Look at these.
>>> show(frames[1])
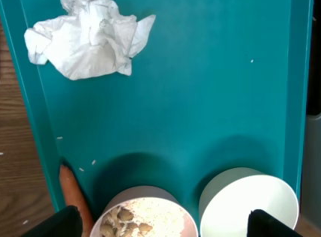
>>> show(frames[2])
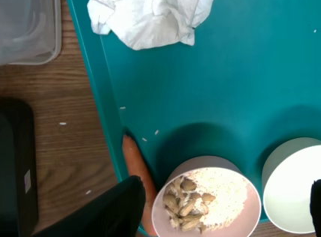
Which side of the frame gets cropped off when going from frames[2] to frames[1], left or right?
left

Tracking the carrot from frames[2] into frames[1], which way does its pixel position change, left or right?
left

